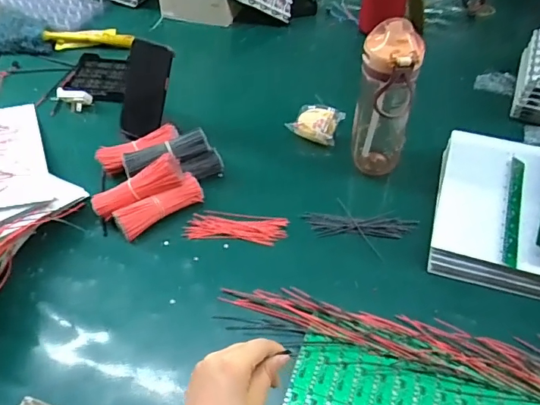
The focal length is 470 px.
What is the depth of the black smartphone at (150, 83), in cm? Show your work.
Opposite edges: (152, 41), (132, 140)
Actual size parallel to the image plane ≈ 15.5 cm
Apparent size = sqrt((152 - 132)^2 + (140 - 41)^2) = 101 px
Distance = focal length * actual size / apparent size = 470 * 15.5 / 101 = 72.1 cm
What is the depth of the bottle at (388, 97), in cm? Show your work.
Opposite edges: (399, 17), (373, 176)
Actual size parallel to the image plane ≈ 21.4 cm
Apparent size = sqrt((399 - 373)^2 + (176 - 17)^2) = 161 px
Distance = focal length * actual size / apparent size = 470 * 21.4 / 161 = 62.5 cm
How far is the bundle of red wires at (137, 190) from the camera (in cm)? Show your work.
Opposite edges: (95, 213), (179, 163)
Actual size parallel to the image plane ≈ 13.1 cm
Apparent size = sqrt((179 - 95)^2 + (213 - 163)^2) = 98 px
Distance = focal length * actual size / apparent size = 470 * 13.1 / 98 = 62.8 cm
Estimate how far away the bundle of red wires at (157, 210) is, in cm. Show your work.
Opposite edges: (118, 228), (199, 183)
Actual size parallel to the image plane ≈ 12.5 cm
Apparent size = sqrt((199 - 118)^2 + (228 - 183)^2) = 93 px
Distance = focal length * actual size / apparent size = 470 * 12.5 / 93 = 63.2 cm
